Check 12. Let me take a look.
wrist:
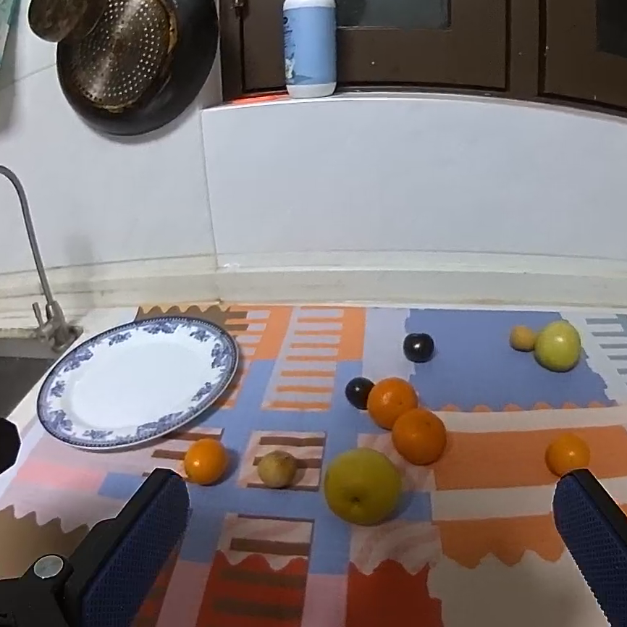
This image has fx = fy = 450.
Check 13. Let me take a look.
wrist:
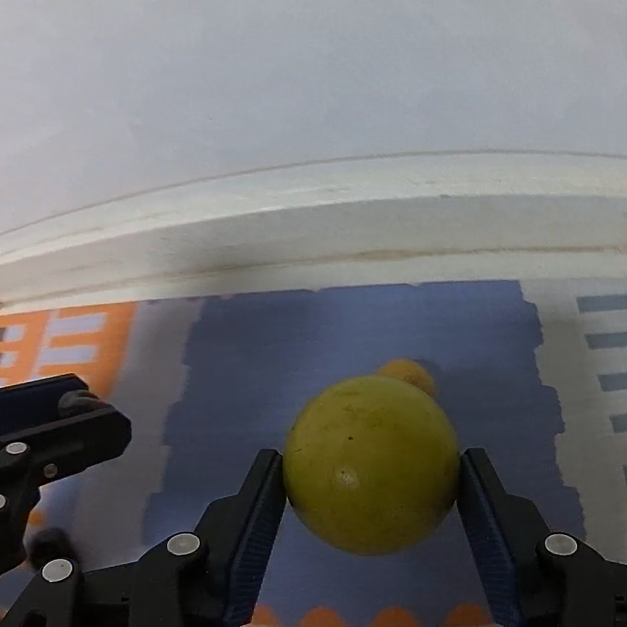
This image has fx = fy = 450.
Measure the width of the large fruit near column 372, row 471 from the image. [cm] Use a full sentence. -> The true width of the large fruit near column 372, row 471 is 4.6 cm.
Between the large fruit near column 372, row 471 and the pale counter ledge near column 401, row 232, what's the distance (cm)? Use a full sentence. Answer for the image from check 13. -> The vector from the large fruit near column 372, row 471 to the pale counter ledge near column 401, row 232 has a length of 19.0 cm.
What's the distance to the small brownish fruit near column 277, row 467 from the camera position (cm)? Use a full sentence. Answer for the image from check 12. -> In camera coordinates, the small brownish fruit near column 277, row 467 has a depth of 29.5 cm.
